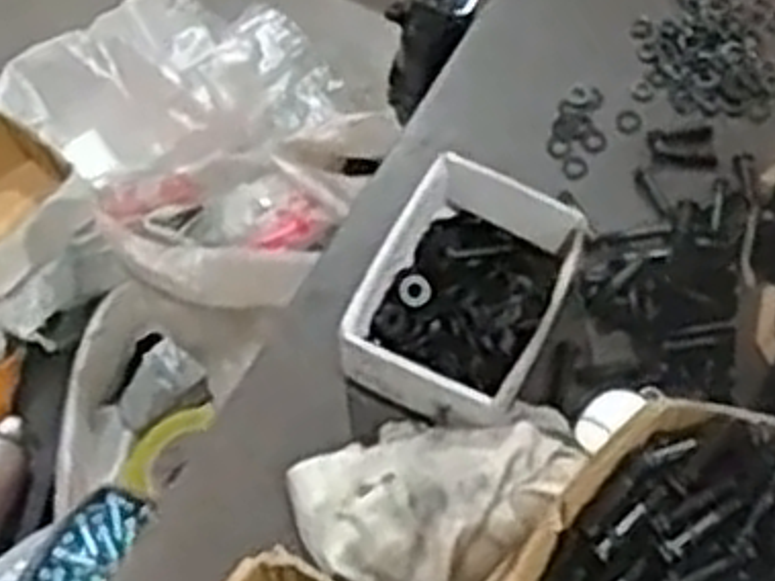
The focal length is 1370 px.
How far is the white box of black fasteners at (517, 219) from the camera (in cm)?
70.8
